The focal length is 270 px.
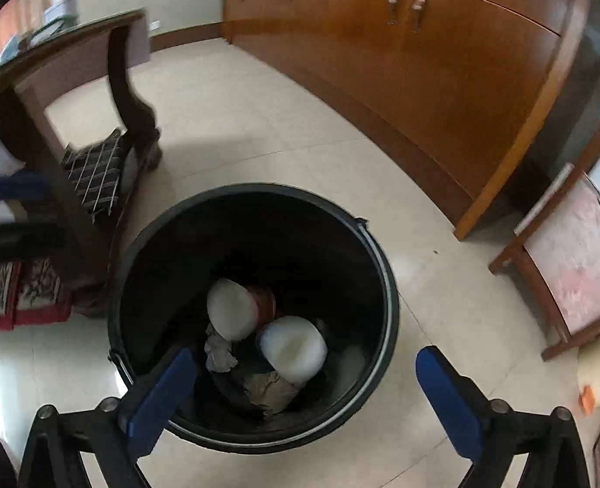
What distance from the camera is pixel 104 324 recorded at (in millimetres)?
387

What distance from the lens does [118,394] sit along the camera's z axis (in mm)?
318

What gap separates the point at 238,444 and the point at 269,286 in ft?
0.90

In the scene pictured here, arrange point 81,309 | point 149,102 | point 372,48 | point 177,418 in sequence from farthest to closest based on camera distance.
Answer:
1. point 149,102
2. point 372,48
3. point 81,309
4. point 177,418

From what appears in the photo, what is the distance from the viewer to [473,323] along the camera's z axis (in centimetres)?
45.0

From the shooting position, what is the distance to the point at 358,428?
328 mm

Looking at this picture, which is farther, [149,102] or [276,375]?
[149,102]

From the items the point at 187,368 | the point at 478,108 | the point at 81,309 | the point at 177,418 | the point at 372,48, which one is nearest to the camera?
the point at 187,368

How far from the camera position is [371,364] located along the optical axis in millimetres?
167

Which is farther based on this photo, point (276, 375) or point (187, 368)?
point (276, 375)

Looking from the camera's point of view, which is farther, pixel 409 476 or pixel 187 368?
pixel 409 476

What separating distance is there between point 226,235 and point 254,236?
0.110 ft

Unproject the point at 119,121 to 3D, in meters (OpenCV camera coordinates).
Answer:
(-0.761, -0.544, 0.857)

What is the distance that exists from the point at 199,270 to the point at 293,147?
54.0 cm

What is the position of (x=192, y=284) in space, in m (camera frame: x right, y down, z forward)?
(-0.134, 0.049, 0.310)

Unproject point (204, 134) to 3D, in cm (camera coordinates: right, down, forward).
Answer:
(-30.4, -35.8, 77.0)

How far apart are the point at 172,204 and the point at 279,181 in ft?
0.86

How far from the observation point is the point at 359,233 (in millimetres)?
237

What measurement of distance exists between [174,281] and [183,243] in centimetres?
4.8

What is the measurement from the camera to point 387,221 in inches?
23.29

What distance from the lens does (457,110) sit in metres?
0.47

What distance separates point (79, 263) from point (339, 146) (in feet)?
2.35

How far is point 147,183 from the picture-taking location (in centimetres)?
61.7
